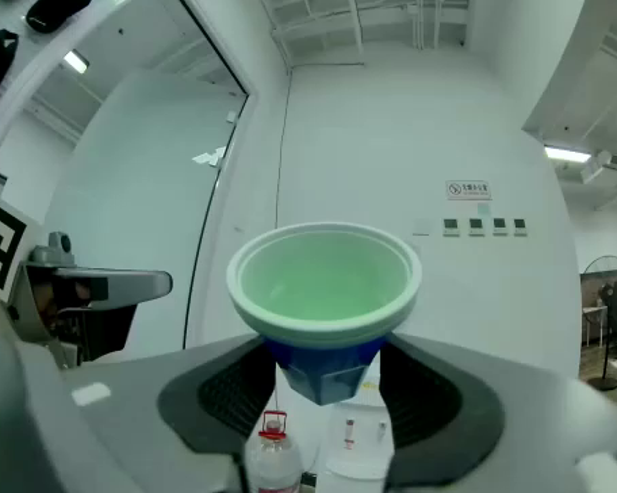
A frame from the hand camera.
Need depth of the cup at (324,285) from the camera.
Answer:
10.9 cm
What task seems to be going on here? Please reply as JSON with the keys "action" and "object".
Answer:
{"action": "holding or carrying with a gripper", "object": "cup"}
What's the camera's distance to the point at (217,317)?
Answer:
108.5 cm
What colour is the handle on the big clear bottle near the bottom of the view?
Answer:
The bottle's handle is red.
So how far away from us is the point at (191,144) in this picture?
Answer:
100.5 cm
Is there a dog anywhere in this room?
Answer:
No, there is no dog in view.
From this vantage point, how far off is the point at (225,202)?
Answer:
114.4 cm
